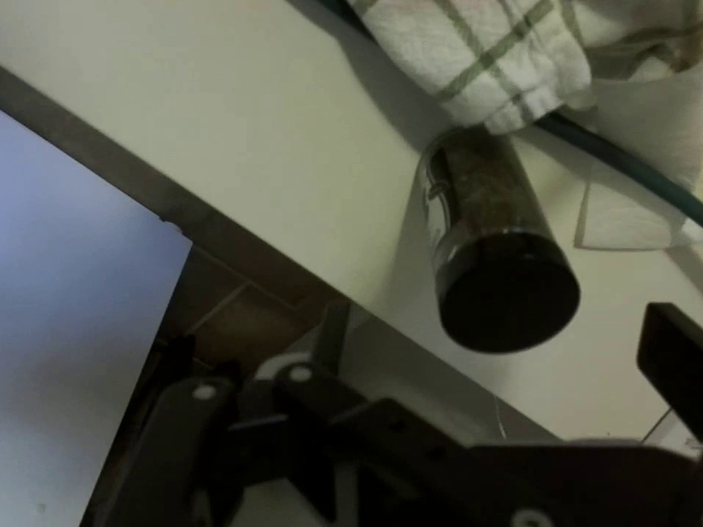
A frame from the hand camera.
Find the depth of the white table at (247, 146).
0.228 meters
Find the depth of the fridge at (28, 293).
0.784 meters
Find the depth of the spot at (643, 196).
0.229 meters
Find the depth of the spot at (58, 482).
0.683 meters
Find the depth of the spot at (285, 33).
0.197 meters
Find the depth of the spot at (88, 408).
0.758 meters
